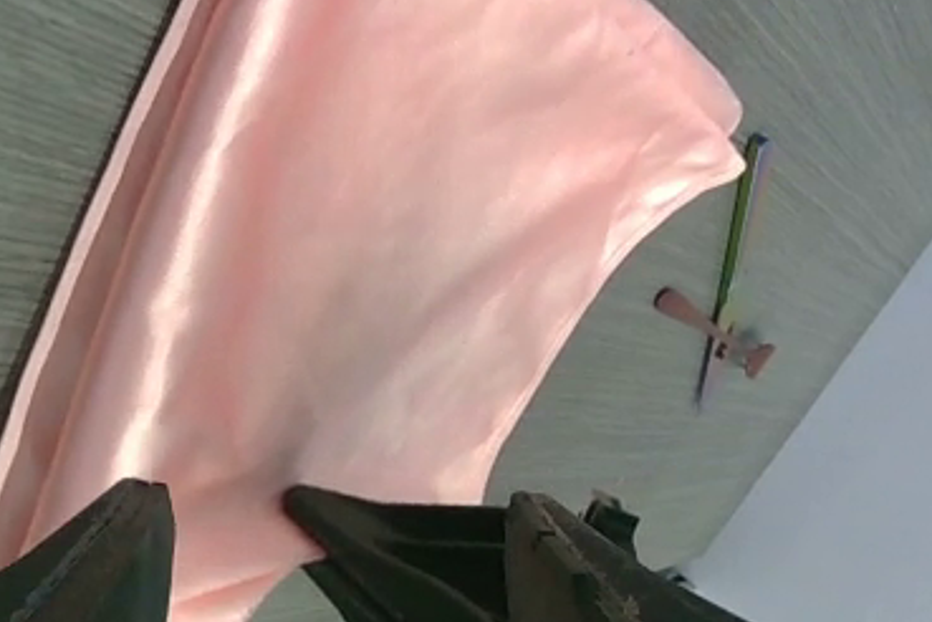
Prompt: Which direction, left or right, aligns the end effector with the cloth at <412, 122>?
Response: Right

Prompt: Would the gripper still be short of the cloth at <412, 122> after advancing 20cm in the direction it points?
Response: No

